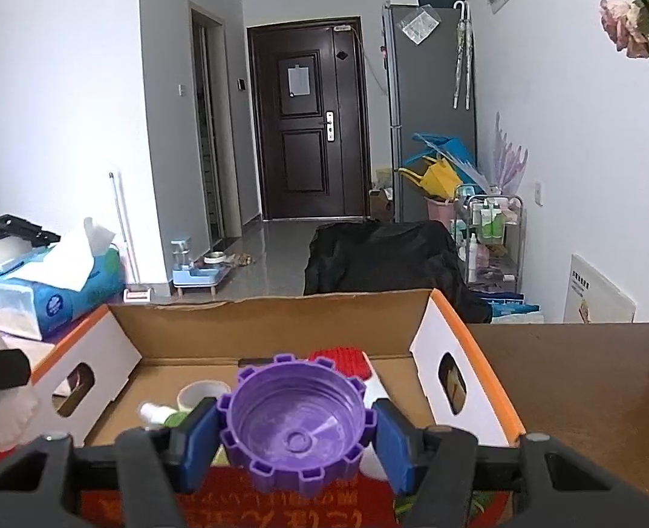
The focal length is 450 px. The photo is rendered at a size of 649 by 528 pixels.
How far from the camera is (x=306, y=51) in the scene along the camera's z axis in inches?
168.74

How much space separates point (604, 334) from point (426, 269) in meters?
0.981

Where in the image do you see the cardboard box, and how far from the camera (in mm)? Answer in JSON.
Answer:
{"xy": [271, 325], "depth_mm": 421}

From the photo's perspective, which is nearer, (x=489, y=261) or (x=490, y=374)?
(x=490, y=374)

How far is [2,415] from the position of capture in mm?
165

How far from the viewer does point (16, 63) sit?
7.808 ft

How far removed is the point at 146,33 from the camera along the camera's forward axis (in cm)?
239.4

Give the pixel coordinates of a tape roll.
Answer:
(202, 395)

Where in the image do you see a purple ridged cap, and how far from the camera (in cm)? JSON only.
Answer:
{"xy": [296, 425], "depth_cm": 13.9}

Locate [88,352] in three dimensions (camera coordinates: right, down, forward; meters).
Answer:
(-0.209, 0.076, 0.355)

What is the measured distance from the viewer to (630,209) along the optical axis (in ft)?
3.040

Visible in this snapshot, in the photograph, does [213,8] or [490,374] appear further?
[213,8]

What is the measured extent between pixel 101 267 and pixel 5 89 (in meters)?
3.140

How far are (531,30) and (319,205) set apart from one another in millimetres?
3390

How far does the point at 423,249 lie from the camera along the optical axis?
4.732ft

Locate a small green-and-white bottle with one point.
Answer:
(159, 416)

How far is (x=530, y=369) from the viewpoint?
393 millimetres

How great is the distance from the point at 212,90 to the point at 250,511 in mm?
4062

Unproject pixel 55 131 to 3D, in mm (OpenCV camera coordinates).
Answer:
(-1760, -918, 2511)

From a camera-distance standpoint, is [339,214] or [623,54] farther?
[339,214]

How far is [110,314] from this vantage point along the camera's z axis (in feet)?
1.348
